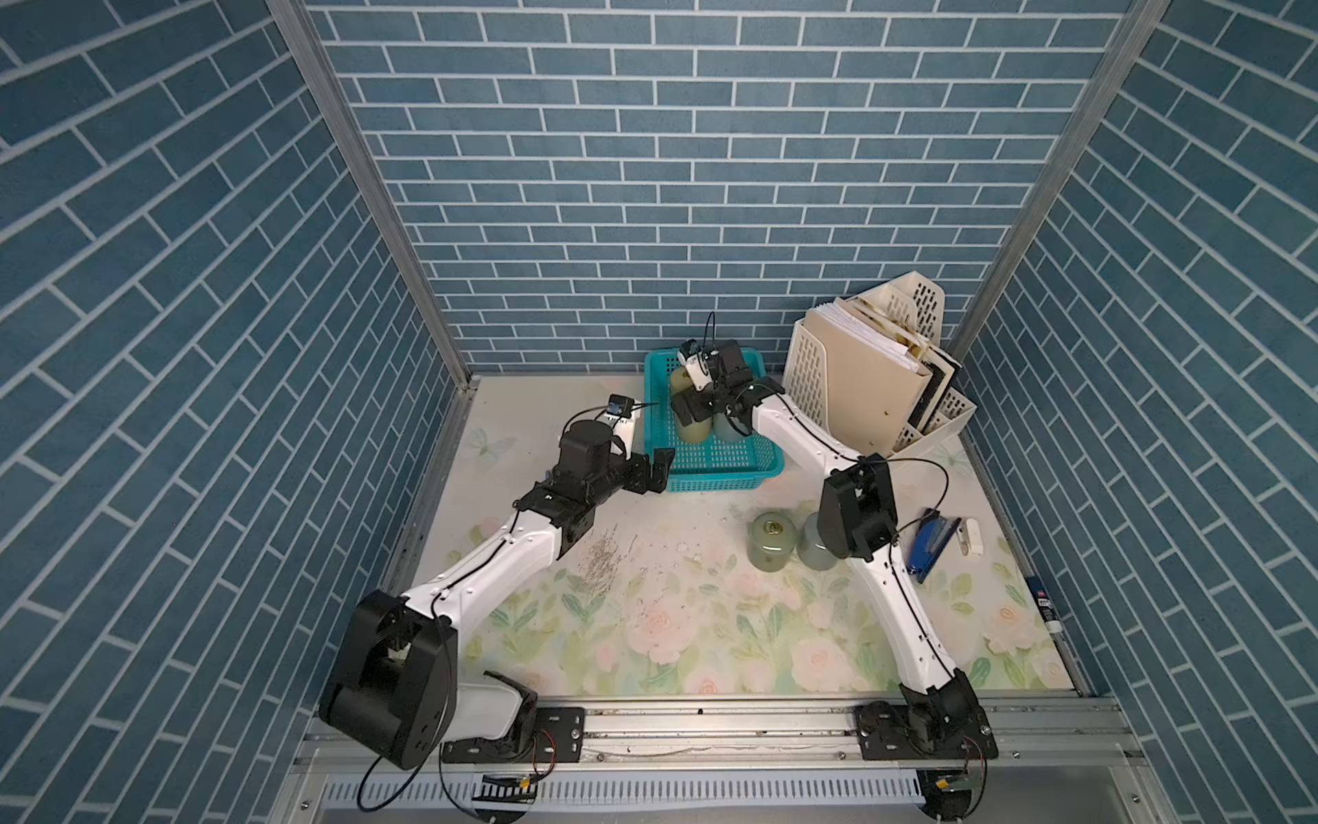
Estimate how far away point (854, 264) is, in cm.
104.8
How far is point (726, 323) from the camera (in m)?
1.157
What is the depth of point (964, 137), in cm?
86.3
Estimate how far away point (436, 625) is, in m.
0.432
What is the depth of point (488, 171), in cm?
89.8
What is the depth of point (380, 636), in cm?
45.9
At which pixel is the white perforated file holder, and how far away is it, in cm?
(917, 299), 108.2 cm
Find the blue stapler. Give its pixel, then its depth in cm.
(935, 530), 95.4 cm
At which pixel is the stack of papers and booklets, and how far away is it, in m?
(871, 328), 0.886 m
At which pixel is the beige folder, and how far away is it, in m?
(874, 395), 0.840 m
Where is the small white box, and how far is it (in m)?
(973, 542), 0.935 m
